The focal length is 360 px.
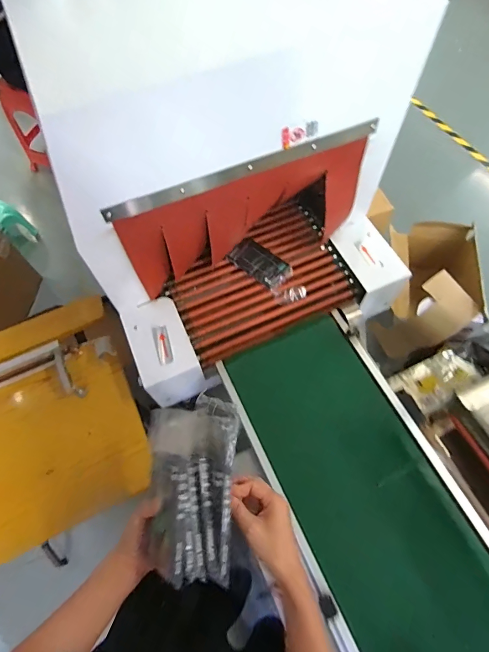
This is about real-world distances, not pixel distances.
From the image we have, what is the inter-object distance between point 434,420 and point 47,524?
0.811m

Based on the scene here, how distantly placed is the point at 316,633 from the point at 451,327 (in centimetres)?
122.7

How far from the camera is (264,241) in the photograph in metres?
0.901

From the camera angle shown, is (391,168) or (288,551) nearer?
(288,551)

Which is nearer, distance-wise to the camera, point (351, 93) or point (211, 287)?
point (351, 93)

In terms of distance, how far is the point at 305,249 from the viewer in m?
0.891

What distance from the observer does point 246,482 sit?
0.485 meters

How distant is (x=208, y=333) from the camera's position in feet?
2.638

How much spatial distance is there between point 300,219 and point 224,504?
70.9 cm

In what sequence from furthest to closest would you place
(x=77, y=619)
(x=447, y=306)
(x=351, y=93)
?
(x=447, y=306) → (x=351, y=93) → (x=77, y=619)

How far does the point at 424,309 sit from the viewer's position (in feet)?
4.483

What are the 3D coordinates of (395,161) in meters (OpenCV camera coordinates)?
(1.032, -1.129, 2.485)

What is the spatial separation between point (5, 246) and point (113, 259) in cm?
118.3

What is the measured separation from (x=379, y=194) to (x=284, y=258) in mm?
637

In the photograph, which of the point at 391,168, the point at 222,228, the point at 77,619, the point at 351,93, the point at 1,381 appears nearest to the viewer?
the point at 77,619

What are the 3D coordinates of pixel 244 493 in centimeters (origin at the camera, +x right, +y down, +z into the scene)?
(0.0, 21.9, 47.4)

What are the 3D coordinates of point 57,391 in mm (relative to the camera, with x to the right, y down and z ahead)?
(-420, 148, 816)

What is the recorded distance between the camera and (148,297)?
812mm

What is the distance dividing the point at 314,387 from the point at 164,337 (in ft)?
1.146

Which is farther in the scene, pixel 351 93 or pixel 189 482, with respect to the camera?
pixel 351 93

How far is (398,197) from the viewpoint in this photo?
261.2 cm

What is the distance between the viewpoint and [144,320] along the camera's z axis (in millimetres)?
788

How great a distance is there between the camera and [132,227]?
62.9 cm
